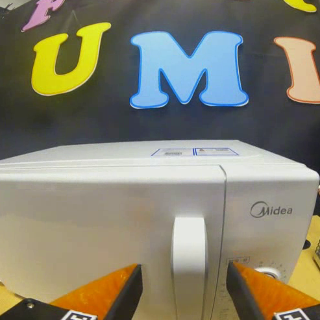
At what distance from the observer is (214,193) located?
0.127 meters

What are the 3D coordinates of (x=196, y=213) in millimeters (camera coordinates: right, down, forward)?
(23, 39, 130)

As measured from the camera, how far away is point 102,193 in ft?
0.439

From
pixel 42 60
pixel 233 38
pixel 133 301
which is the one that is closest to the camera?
pixel 133 301

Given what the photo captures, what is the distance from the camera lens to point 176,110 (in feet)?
1.950

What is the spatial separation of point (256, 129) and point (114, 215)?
54.4 centimetres

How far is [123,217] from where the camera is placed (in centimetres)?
13.7

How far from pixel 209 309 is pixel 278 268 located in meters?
0.085

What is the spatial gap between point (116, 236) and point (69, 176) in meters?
0.058

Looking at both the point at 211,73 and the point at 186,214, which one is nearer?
the point at 186,214

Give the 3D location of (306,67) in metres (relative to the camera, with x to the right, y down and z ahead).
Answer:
(0.446, -0.364, 0.498)

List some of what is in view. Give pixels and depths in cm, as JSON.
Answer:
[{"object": "microwave", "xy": [90, 233], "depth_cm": 14.2}]

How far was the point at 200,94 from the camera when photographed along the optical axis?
0.575 meters

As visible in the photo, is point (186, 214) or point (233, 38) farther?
point (233, 38)

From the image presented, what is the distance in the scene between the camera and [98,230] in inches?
5.52

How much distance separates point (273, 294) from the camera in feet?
0.256

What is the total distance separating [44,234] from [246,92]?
23.74 inches

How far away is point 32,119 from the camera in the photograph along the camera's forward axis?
649 mm
